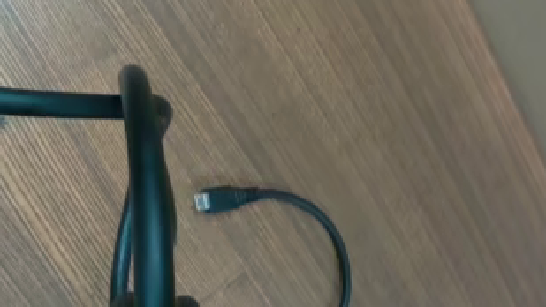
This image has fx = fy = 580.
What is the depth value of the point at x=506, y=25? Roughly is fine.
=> ~49 cm
